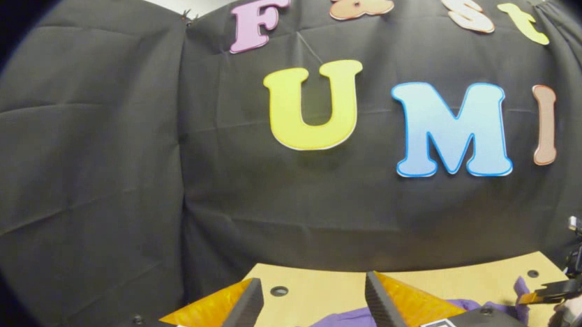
- Tell me the distance from the viewpoint to pixel (450, 242).
- 56.1 cm
- Relative to the camera, is pixel (209, 43) nearer than pixel (312, 275)? (yes/no)
- no
- So how far away from us is pixel (260, 58) in this picture?
- 82.6 cm
- Depth estimate for pixel (344, 233), please.
- 71.4 cm
- From the camera, how far is pixel (440, 241)?
- 57.5 cm
